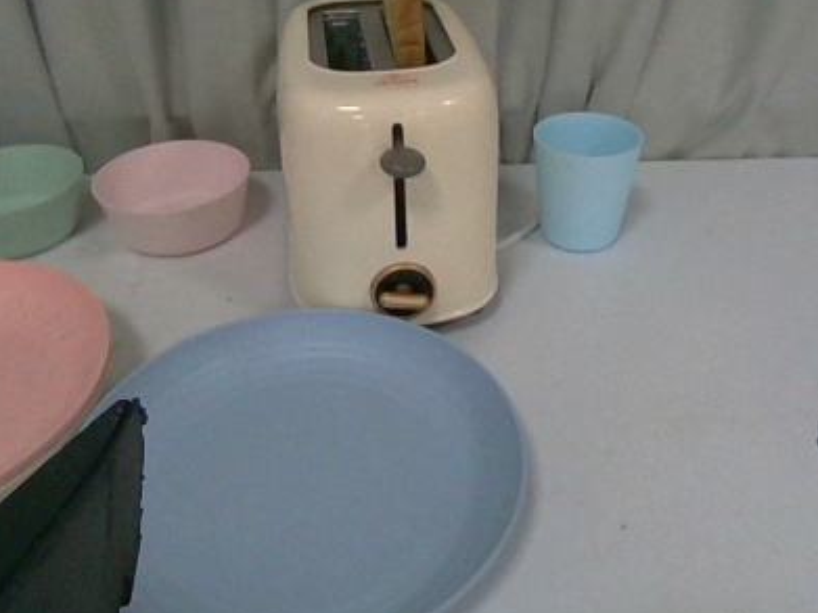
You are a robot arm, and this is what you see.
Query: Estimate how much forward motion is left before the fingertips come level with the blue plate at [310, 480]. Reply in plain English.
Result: In the gripper's forward direction, the gap from the tips to the blue plate at [310, 480] measures 22.6 cm.
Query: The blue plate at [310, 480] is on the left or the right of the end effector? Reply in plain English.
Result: To reach the blue plate at [310, 480], the hand has to go left.
